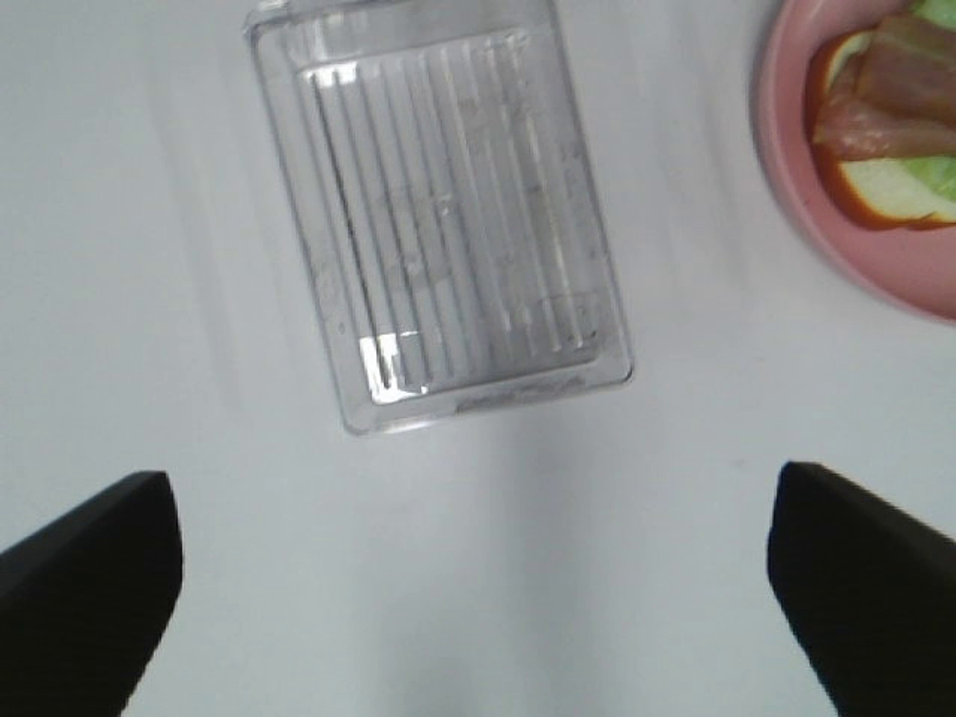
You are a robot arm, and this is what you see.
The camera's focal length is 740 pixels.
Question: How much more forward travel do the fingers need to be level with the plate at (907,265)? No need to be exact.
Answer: 24 cm along the approach axis.

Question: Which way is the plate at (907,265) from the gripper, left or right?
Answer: Pretty sure it's right.

